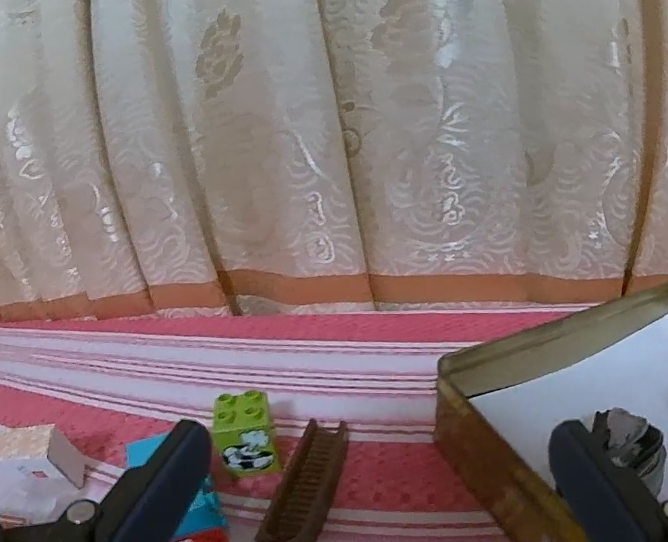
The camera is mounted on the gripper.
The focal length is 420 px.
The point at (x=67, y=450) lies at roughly 199 mm from the camera.
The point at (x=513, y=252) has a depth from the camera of 364 mm.
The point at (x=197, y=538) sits 139 mm from the camera.
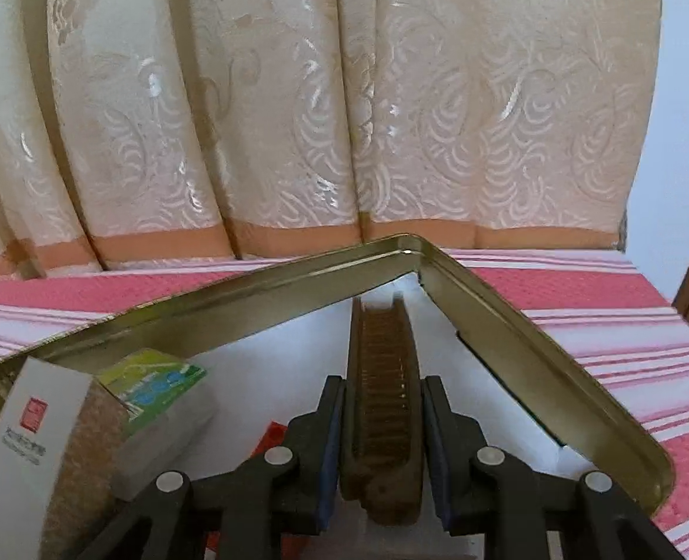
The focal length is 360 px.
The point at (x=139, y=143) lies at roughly 234 mm from the camera.
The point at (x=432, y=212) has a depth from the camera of 272 mm.
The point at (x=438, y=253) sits 203 mm from the camera.
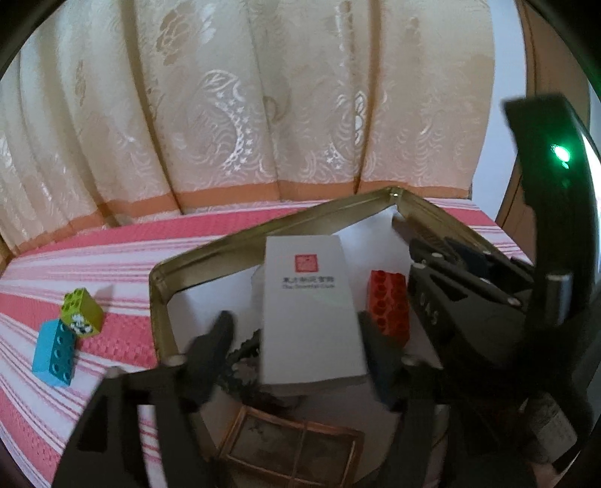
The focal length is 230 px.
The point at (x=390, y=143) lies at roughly 267 mm from the camera.
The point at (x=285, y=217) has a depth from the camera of 205 mm.
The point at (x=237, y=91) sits 208 mm from the camera.
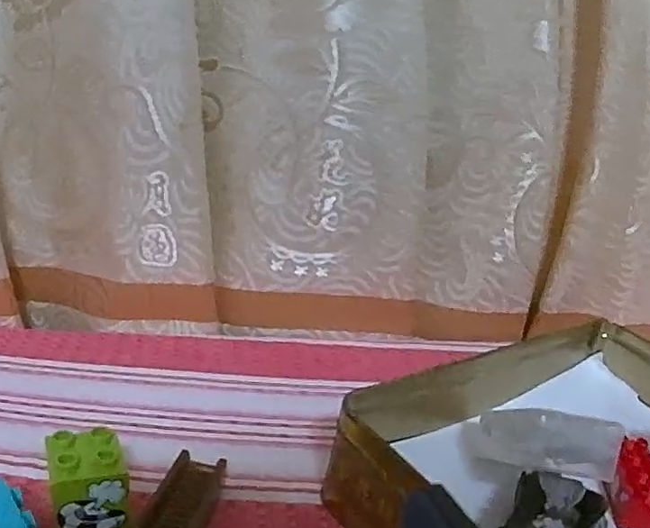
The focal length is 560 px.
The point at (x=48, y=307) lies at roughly 391 mm from the camera.
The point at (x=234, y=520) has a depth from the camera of 223 mm.
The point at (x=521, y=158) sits 406 mm from the camera.
